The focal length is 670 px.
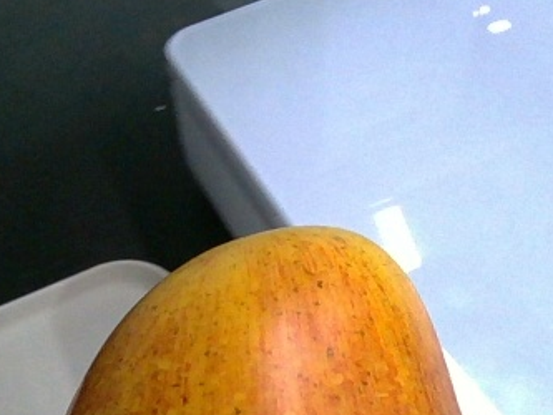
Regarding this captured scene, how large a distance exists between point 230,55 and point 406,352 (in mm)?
254

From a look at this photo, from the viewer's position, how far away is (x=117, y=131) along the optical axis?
42.5 centimetres

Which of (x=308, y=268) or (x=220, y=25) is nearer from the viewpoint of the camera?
(x=308, y=268)

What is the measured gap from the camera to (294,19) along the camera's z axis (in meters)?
0.335

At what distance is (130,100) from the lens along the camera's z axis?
1.463ft

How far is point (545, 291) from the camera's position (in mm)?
215

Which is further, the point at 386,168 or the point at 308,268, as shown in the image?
the point at 386,168

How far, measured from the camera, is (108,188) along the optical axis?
38.8cm

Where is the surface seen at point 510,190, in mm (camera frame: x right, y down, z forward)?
(82, -5, 247)

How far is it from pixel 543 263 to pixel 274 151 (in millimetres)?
106

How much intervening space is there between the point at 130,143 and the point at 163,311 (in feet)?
1.133

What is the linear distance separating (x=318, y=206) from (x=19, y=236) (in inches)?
7.96

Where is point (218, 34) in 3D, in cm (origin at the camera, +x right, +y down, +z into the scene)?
(-2.9, -8.2, 33.0)

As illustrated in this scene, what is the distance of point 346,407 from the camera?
2.77 inches

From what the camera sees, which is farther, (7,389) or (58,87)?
(58,87)

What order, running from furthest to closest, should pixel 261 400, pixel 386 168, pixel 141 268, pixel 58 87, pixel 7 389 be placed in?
pixel 58 87 > pixel 141 268 > pixel 7 389 > pixel 386 168 > pixel 261 400

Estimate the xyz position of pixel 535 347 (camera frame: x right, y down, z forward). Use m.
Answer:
(0.076, 0.042, 0.200)

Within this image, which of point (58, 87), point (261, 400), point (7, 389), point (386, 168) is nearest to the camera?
point (261, 400)

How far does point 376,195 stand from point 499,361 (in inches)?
3.03

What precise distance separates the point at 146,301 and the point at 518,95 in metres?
0.231

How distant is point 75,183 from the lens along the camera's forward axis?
1.296ft

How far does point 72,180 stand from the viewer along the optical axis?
398 mm

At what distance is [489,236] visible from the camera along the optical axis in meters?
0.232
